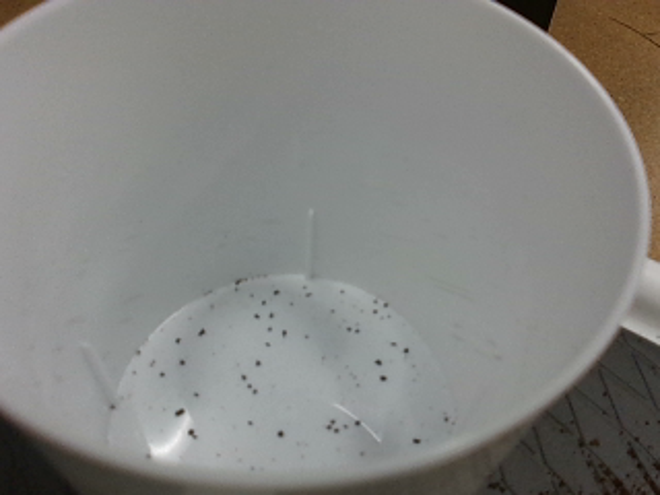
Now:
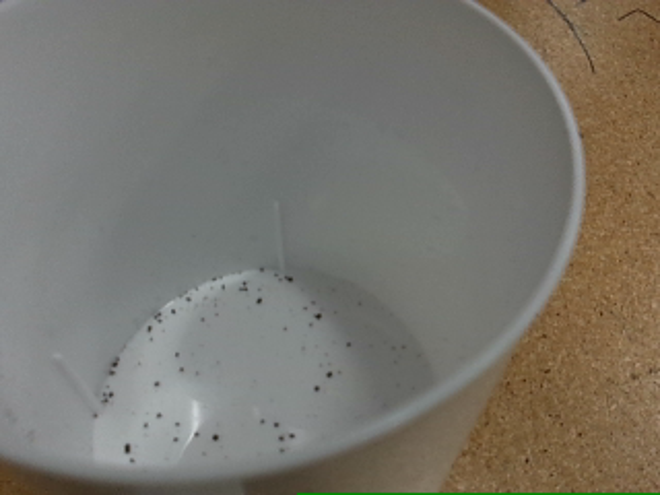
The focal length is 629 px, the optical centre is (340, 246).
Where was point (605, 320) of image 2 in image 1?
out of view
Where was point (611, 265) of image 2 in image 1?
out of view
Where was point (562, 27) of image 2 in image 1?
out of view
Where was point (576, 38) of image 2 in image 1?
out of view
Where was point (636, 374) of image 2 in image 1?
out of view
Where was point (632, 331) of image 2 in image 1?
out of view
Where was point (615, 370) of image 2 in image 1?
out of view
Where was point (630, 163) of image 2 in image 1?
out of view
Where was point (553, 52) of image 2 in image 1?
out of view
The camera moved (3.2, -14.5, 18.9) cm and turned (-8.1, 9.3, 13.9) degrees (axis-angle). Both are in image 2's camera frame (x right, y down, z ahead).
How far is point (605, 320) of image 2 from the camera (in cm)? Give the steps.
Same point in image 1: out of view, so can't triangulate
Depth by eye ≈ 25.8 cm
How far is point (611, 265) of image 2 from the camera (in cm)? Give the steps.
Same point in image 1: out of view, so can't triangulate
Depth by eye ≈ 27.4 cm
